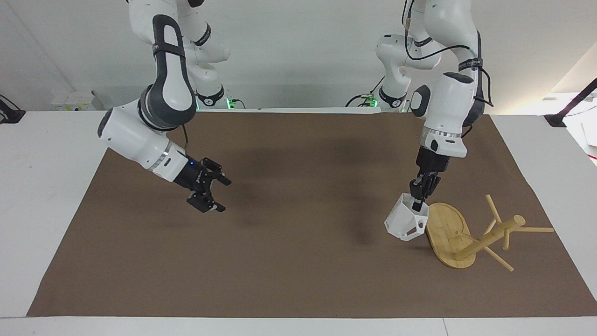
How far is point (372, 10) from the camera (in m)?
1.501
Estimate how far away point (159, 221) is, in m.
0.942
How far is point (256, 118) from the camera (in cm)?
122.1
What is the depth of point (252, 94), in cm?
194.0
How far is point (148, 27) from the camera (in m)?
0.637
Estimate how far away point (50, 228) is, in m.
0.915
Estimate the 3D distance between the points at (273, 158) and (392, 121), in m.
0.530
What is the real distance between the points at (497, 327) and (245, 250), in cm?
73.6
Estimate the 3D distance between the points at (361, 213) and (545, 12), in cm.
160.1
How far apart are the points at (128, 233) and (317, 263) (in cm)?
60.7
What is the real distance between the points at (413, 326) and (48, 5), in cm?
207.7
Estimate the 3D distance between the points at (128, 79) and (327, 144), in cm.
142.0
